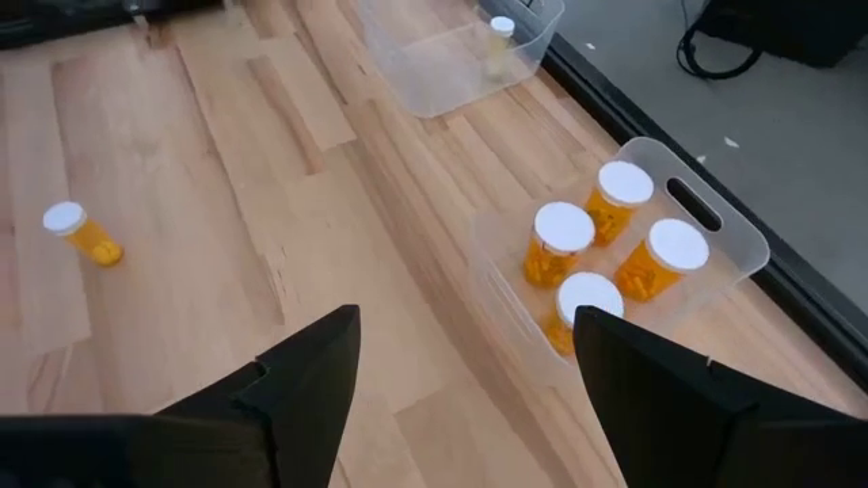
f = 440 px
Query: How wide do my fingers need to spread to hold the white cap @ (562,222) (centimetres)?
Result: 4.5
